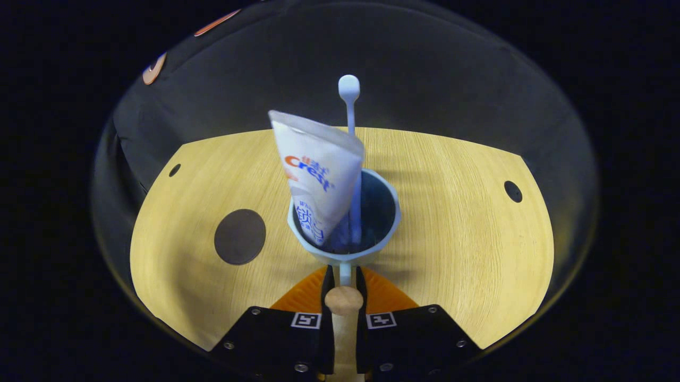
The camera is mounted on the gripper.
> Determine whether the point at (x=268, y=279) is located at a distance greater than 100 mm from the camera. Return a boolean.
true
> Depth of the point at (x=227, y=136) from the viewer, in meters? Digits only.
0.369
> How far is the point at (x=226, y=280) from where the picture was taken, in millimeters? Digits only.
167
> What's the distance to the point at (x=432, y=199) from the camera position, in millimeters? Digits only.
211
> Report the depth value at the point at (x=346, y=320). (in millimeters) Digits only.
135
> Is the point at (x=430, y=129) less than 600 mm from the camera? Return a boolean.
true
